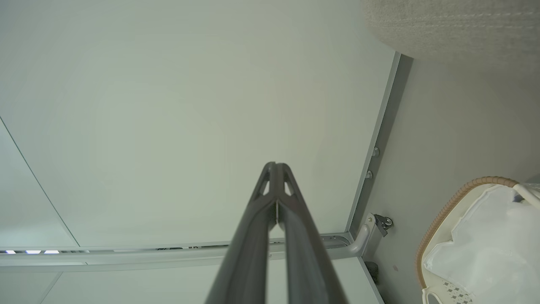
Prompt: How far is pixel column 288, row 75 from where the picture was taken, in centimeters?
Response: 60.4 centimeters.

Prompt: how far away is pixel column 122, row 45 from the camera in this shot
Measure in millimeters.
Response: 527 millimeters.

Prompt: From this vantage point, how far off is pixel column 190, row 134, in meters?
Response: 0.659 meters.

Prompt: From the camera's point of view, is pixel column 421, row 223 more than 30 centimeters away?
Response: Yes.

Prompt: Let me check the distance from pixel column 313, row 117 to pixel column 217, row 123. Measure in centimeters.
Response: 31.0 centimeters.

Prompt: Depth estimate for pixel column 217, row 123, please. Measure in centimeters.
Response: 65.2 centimeters.

